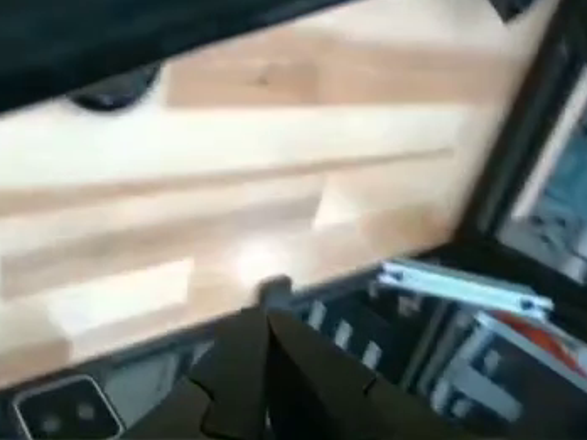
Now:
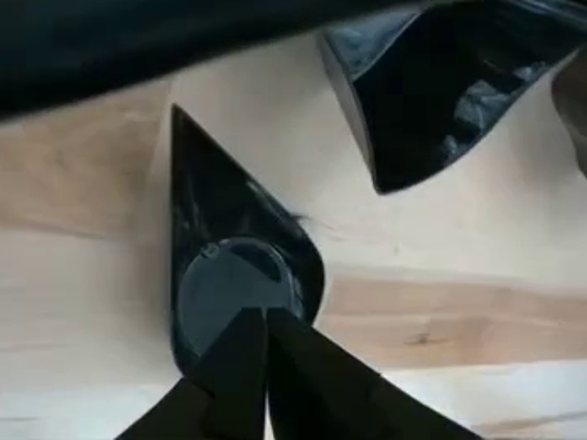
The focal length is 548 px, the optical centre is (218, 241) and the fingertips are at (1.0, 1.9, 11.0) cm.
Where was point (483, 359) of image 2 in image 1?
[319, 101]
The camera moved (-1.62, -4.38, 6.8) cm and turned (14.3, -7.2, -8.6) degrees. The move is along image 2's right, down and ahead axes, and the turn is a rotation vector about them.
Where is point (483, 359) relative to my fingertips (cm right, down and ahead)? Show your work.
In image 1: (319, 101)
Lens distortion: small
With the camera's turn undone = (319, 101) rotated by (-14.3, 7.2, 8.6) degrees = (398, 260)
Disparity in y = 260 - 359 = -99 px
Pixels from centre = 260 - 241 = 19 px
Depth = (focal length * move down - pixels from centre * move ahead) / disparity = (548 * (-4.38) - 19 * 6.8) / (-99) = (-2400.24 - 129.2) / (-99) = -2529.44 / (-99) = 25.5 cm
Right of the camera = (x - centre x) * depth / focal length = (483 - 218) * 25.5 / 548 = 12.3 cm
Down from the camera = (y - centre y) * depth / focal length = (359 - 241) * 25.5 / 548 = 5.5 cm
From the fingertips = (right, down, depth) - fingertips = (12.3, 5.5, 25.5) - (1.0, 1.9, 11.0) = (11.3, 3.6, 14.5) cm
Would closing now pinch that exact spot? no
